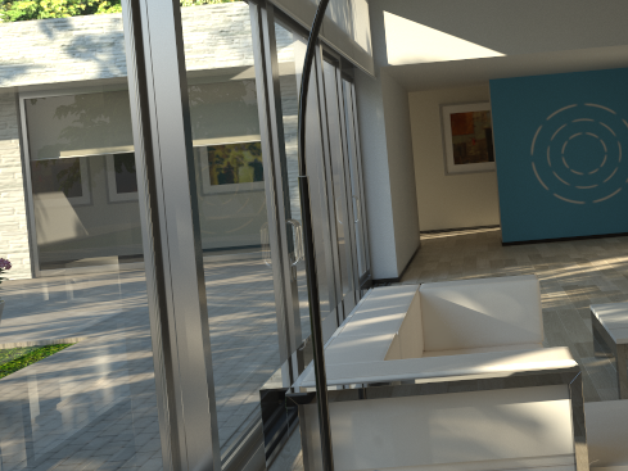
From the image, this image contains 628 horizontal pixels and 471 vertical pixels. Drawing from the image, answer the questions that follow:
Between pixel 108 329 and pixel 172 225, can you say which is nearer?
pixel 108 329

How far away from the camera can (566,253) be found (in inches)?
511

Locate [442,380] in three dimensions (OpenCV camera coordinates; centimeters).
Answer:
(34, 38, 297)

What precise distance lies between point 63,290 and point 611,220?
1234cm

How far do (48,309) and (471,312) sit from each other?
95.9 inches

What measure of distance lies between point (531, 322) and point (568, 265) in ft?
22.7

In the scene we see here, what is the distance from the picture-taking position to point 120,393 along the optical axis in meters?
3.49

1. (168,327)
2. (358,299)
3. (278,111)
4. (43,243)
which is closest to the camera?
(43,243)

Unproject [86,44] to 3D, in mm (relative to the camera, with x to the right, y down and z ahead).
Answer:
(-664, -564, 3418)

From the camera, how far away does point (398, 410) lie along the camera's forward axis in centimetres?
307

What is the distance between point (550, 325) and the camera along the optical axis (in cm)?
781

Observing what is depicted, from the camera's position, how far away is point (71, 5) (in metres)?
3.31

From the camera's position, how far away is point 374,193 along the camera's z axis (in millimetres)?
11538

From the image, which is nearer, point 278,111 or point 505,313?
point 505,313

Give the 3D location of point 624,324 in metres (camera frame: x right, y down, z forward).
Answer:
(1.57, 0.45, 5.65)

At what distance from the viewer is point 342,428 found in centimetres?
309

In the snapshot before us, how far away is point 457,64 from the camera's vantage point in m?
11.9

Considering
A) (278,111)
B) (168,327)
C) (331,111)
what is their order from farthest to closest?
1. (331,111)
2. (278,111)
3. (168,327)

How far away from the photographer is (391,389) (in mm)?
2978

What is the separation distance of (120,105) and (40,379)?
3.59ft

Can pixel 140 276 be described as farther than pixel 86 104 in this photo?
Yes

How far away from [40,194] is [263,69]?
2827mm

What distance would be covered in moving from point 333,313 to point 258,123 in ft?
4.29
